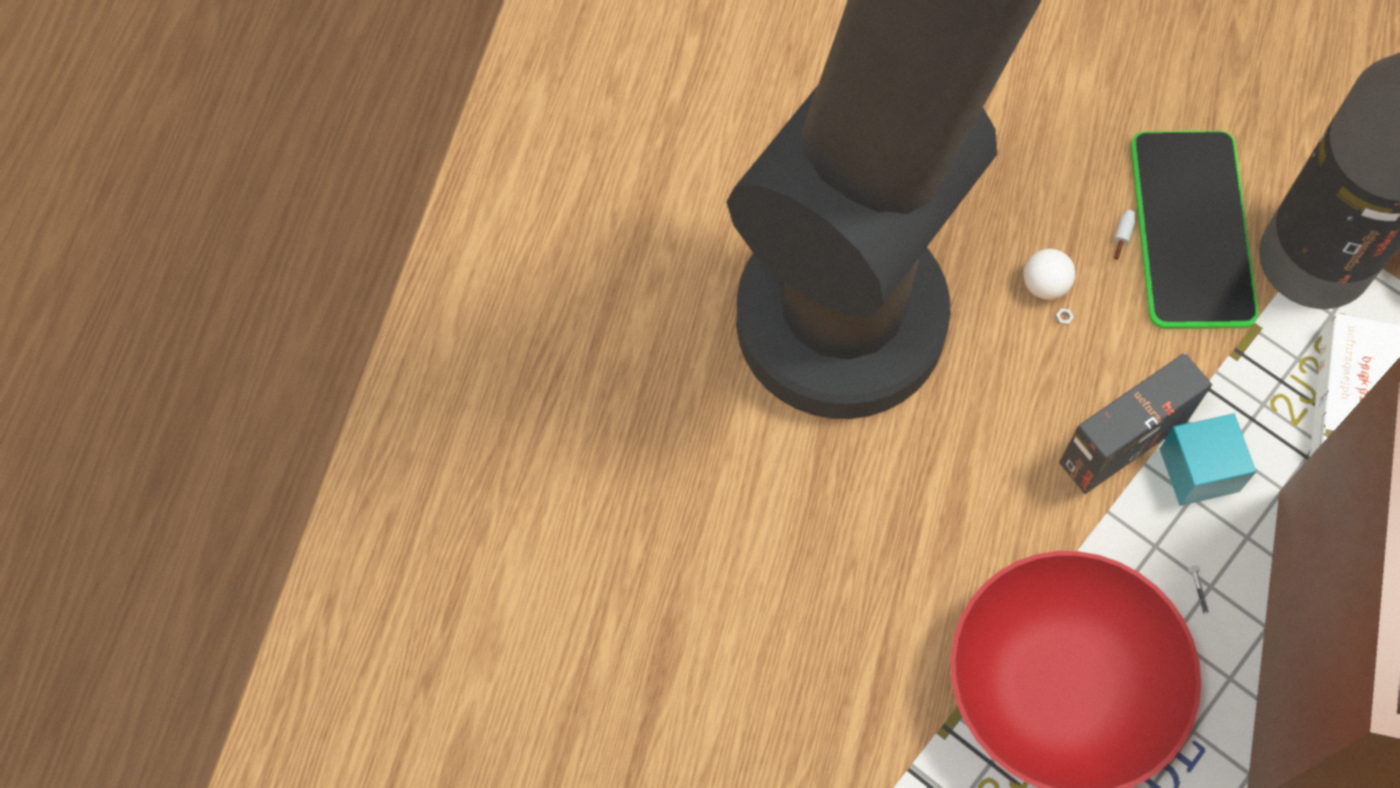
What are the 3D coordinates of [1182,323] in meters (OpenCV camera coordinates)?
(0.313, -0.046, 1.167)

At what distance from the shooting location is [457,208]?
3.978 feet

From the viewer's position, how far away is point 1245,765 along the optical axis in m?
1.07

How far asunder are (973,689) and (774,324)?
25.8 centimetres

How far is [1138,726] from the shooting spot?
106.4cm

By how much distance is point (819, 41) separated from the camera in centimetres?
125.9

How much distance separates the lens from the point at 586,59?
125.5cm

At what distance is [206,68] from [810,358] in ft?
4.79

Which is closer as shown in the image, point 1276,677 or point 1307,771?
point 1307,771

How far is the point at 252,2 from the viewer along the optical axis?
237.9cm

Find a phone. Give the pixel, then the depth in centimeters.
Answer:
(1193, 230), 119.1 centimeters

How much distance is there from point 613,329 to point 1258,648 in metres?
0.45

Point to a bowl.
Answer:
[1075,672]

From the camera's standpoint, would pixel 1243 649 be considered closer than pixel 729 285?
Yes

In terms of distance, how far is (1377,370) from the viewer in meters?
1.13

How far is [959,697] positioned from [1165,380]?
230 millimetres

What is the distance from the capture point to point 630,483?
1.14 metres

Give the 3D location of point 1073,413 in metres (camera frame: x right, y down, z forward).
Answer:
(0.239, 0.012, 1.152)

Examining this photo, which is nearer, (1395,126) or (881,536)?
(1395,126)
